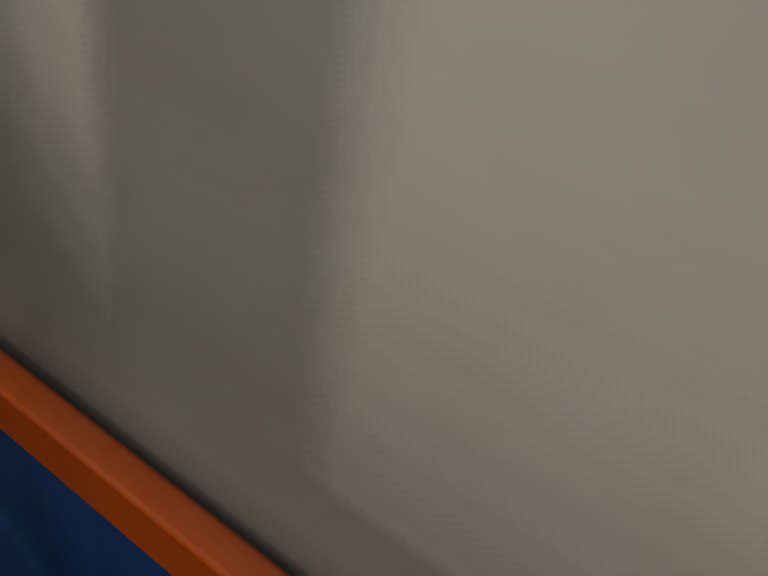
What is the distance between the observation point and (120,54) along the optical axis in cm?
32.8

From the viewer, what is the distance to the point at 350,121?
0.875 feet

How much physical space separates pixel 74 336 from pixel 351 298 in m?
0.284

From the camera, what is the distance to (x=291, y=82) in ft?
0.902

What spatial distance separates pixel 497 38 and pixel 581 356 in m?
0.120

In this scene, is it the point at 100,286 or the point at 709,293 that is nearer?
the point at 709,293

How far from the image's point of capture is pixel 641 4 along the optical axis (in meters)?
0.191

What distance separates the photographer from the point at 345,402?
1.136ft

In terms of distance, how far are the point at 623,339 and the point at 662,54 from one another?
0.323ft

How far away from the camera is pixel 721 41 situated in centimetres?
18.4

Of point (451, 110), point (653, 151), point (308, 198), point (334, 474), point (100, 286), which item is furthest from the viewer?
point (100, 286)

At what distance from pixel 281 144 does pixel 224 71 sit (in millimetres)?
41

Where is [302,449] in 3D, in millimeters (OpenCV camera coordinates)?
(-48, 94, 388)

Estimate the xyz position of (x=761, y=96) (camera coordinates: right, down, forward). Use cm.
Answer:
(10.5, -5.3, 18.4)

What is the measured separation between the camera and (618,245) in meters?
0.226

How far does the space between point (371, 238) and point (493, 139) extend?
0.075 m

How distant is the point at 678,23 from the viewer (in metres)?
0.188

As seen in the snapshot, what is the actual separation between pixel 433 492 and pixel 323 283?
0.396 feet

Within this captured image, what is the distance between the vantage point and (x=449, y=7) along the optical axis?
223mm

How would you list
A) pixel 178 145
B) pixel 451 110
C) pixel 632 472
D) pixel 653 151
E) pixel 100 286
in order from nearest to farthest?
1. pixel 653 151
2. pixel 451 110
3. pixel 632 472
4. pixel 178 145
5. pixel 100 286

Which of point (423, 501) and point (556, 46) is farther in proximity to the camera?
point (423, 501)

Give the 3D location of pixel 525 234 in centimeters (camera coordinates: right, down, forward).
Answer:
(5.2, -2.0, 24.4)
